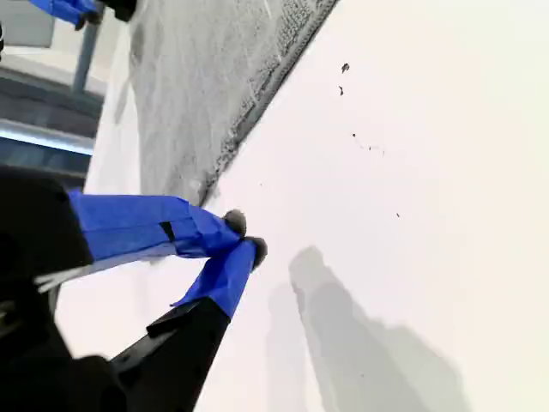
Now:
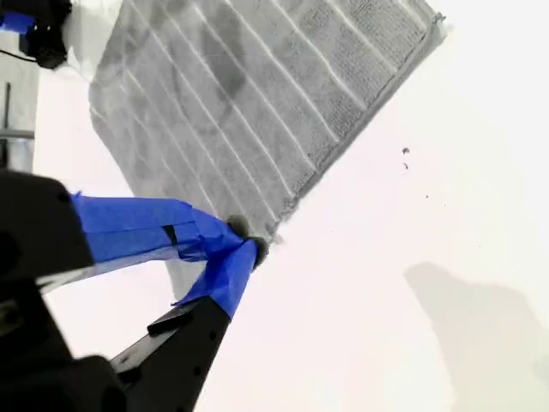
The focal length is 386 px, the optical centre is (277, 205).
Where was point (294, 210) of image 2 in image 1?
[233, 156]
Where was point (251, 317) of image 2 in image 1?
[178, 282]
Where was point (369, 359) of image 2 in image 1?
[253, 360]
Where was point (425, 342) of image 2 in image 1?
[309, 350]
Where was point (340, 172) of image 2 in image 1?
[278, 105]
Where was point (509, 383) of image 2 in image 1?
out of view
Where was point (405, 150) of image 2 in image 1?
[344, 67]
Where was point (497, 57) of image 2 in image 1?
out of view
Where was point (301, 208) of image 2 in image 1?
[239, 153]
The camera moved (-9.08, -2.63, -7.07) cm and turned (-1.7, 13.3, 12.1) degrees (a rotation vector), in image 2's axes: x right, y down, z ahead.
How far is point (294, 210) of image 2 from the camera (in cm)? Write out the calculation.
In image 1: (233, 156)
Lens distortion: small
Without the rotation = (233, 156) rotated by (1.7, -13.3, -12.1) degrees = (127, 162)
Disparity in x = 127 − 294 = -167 px
Pixels from centre = 127 − 277 = -150 px
Depth = (focal length × move right − pixels from centre × move ahead) / disparity = (386 × (-9.08) − (-150) × (-7.07)) / (-167) = (-3504.88 − 1060.5) / (-167) = -4565.38 / (-167) = 27.3 cm
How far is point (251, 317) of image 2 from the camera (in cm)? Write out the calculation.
In image 1: (178, 282)
Lens distortion: small
Without the rotation = (178, 282) rotated by (1.7, -13.3, -12.1) degrees = (96, 307)
Disparity in x = 96 − 251 = -155 px
Pixels from centre = 96 − 277 = -181 px
Depth = (focal length × move right − pixels from centre × move ahead) / disparity = (386 × (-9.08) − (-181) × (-7.07)) / (-155) = (-3504.88 − 1279.67) / (-155) = -4784.55 / (-155) = 30.9 cm
